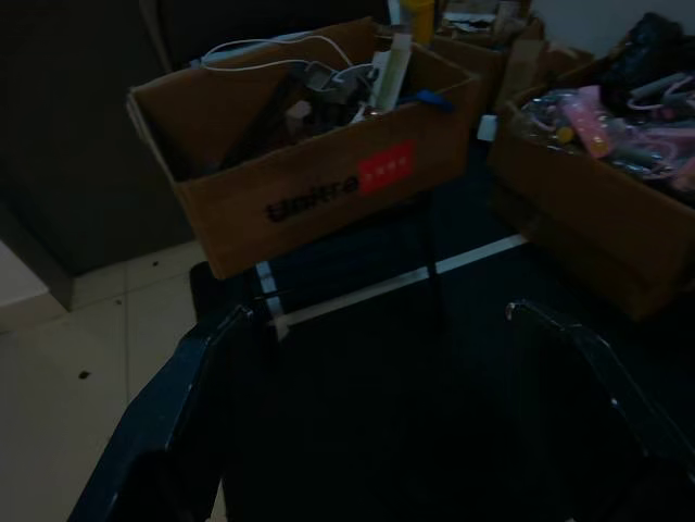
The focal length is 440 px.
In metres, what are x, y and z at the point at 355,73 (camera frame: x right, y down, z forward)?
(0.005, -0.288, 0.692)

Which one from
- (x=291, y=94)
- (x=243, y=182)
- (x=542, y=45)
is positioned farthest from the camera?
(x=542, y=45)

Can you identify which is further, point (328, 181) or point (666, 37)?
point (666, 37)

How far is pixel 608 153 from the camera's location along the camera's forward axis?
0.883 metres

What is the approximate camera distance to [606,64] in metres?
1.100

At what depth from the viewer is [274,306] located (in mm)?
1133

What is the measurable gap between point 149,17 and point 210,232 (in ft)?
2.112

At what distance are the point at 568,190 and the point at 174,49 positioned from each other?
32.94 inches

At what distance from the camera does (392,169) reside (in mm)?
686

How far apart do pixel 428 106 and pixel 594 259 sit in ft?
2.005

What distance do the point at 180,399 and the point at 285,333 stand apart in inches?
40.11

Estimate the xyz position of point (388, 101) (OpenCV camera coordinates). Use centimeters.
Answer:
(6.3, -27.8, 78.8)

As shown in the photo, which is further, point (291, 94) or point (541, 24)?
point (541, 24)

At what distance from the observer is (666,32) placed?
1004 millimetres

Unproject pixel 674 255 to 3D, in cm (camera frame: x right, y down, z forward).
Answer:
(59.9, -0.8, 82.6)

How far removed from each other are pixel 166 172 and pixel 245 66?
319mm

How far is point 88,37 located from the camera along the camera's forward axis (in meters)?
0.932

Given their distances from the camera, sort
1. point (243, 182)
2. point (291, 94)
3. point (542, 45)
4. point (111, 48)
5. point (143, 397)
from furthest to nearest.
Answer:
point (542, 45)
point (111, 48)
point (291, 94)
point (243, 182)
point (143, 397)

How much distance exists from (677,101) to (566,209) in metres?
0.285

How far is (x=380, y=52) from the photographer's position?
31.89 inches

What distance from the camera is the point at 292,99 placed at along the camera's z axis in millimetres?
778

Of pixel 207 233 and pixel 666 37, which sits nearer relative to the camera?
pixel 207 233

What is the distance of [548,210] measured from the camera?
1.033 metres
